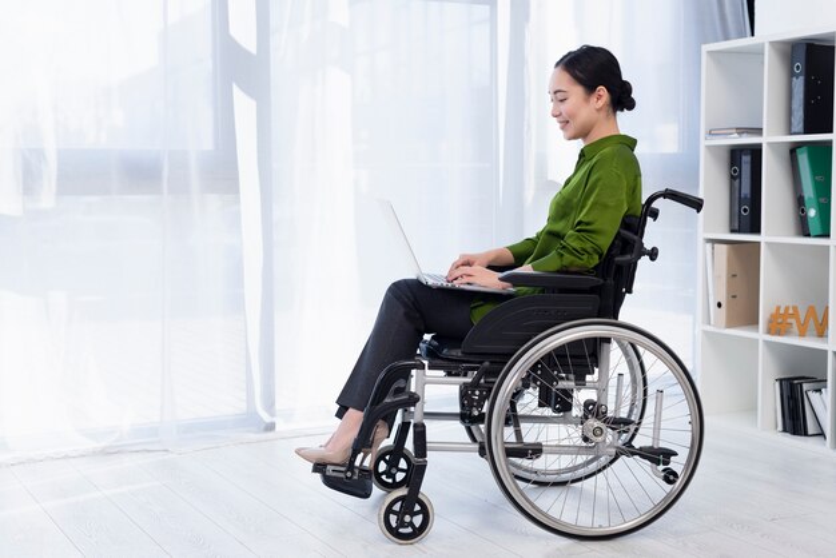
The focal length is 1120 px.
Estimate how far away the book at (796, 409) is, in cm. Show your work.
Edges: (797, 375), (797, 435)
Actual span ≈ 17.6 cm
Apparent span = 435 - 375 = 60 px
Distance from the camera = focal length × actual span / apparent span = 1120 × 17.6 / 60 = 328.5 cm
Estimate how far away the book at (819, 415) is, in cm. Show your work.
Edges: (823, 387), (827, 440)
Actual span ≈ 15.3 cm
Apparent span = √((827 - 823)² + (440 - 387)²) = 53 px
Distance from the camera = focal length × actual span / apparent span = 1120 × 15.3 / 53 = 323.3 cm
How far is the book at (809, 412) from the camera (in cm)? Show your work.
Edges: (810, 378), (813, 436)
Actual span ≈ 16.6 cm
Apparent span = √((813 - 810)² + (436 - 378)²) = 58 px
Distance from the camera = focal length × actual span / apparent span = 1120 × 16.6 / 58 = 320.6 cm
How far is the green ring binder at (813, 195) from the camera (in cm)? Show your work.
Edges: (811, 142), (811, 237)
Actual span ≈ 27.0 cm
Apparent span = 237 - 142 = 95 px
Distance from the camera = focal length × actual span / apparent span = 1120 × 27.0 / 95 = 318.3 cm
